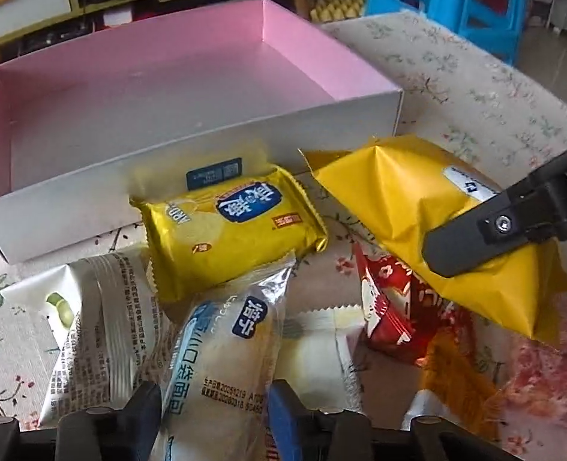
How far apart, point to point, are the white printed pack at (101,325) and the yellow cracker pack at (232,229)? Round it.
~8 cm.
Using depth, how far is the point at (411,68) from the point at (405,378)? Round it.
~31 cm.
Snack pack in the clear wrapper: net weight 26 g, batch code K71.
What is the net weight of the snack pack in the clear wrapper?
Its net weight is 26 g.
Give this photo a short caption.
Robot grippers among assorted snack packs
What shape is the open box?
The open box is rectangular.
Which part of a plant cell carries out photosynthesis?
The chloroplast
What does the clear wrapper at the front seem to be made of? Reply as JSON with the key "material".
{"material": "plastic"}
